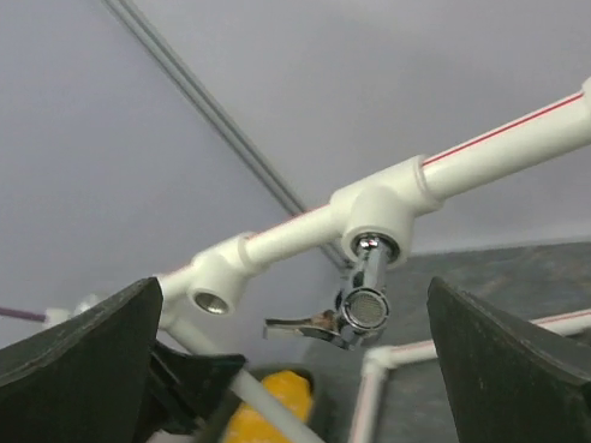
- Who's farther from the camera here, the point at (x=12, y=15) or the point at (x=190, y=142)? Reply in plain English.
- Of the point at (x=12, y=15) and the point at (x=190, y=142), the one farther from the camera is the point at (x=190, y=142).
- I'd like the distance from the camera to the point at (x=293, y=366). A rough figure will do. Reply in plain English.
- From the viewpoint of this photo, the point at (x=293, y=366) is 0.77 m away.
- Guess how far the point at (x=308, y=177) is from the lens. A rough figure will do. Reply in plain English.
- From the viewpoint of this photo, the point at (x=308, y=177) is 0.92 m away.
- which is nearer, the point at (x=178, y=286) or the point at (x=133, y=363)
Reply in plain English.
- Between the point at (x=178, y=286) and the point at (x=133, y=363), the one more in the foreground is the point at (x=133, y=363).
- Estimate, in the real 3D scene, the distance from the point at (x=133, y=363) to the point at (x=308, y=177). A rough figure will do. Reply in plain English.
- Taking depth into account, the point at (x=133, y=363) and the point at (x=308, y=177) are 0.81 m apart.
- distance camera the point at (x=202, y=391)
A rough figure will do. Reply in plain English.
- The depth of the point at (x=202, y=391) is 0.44 m.
